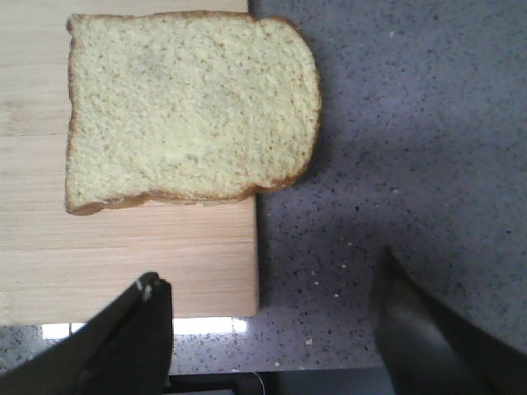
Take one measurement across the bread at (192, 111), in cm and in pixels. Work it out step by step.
Real size ≈ 13.9 cm
Endpoints: (71, 114), (319, 109)
Size in pixels = √((319 - 71)² + (114 - 109)²) = 248 px
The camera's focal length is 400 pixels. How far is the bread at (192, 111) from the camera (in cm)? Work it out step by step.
Depth = focal length × real size / size in pixels = 400 × 13.9 / 248 = 22.4 cm
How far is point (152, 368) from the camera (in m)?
0.10
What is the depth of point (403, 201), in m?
0.25
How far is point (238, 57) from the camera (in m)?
0.23
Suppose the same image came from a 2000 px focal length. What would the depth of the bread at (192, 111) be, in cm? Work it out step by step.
Depth = focal length × real size / size in pixels = 2000 × 13.9 / 248 = 112.1 cm
